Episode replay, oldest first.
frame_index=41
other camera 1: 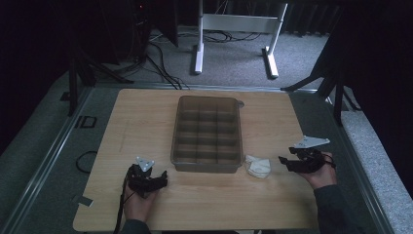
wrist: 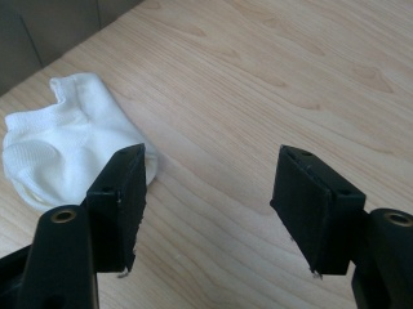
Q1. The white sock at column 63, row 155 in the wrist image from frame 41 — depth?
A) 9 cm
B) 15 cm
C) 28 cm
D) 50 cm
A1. B) 15 cm

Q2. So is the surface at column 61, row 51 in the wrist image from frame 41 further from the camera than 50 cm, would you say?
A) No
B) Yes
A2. A) No

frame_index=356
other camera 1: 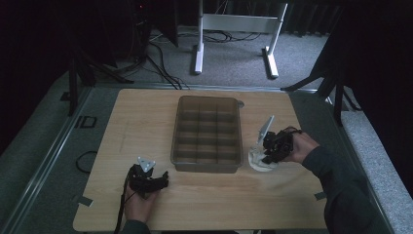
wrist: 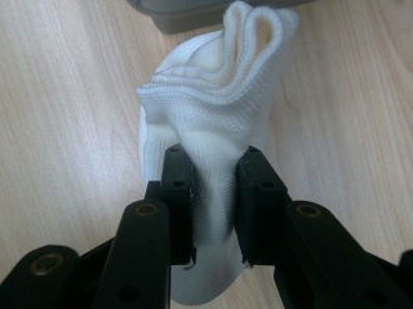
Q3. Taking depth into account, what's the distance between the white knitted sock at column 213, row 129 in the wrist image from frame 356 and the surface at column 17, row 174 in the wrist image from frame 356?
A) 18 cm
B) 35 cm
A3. A) 18 cm

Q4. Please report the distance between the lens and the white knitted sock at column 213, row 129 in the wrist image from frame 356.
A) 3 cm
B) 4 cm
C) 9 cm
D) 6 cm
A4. C) 9 cm

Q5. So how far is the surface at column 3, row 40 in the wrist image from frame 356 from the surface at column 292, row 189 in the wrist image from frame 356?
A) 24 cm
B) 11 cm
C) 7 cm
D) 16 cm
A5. A) 24 cm

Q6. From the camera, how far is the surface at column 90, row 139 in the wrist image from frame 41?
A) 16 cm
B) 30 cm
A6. A) 16 cm

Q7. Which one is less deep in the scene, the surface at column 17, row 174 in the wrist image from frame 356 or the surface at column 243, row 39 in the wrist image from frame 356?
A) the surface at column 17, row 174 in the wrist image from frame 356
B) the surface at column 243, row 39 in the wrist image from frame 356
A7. B) the surface at column 243, row 39 in the wrist image from frame 356

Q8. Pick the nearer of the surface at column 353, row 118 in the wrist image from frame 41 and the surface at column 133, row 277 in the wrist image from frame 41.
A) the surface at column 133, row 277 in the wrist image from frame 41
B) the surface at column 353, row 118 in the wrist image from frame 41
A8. A) the surface at column 133, row 277 in the wrist image from frame 41

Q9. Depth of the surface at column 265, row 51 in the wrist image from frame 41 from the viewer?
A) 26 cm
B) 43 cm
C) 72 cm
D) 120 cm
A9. A) 26 cm

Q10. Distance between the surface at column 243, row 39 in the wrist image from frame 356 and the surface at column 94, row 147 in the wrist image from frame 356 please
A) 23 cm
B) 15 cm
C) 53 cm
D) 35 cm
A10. B) 15 cm

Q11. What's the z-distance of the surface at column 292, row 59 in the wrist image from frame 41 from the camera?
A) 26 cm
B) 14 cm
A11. A) 26 cm

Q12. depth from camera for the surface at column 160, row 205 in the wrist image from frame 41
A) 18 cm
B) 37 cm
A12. A) 18 cm

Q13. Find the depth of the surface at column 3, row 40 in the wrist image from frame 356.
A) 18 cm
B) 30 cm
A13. A) 18 cm

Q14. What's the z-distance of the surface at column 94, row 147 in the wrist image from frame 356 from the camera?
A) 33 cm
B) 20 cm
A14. B) 20 cm

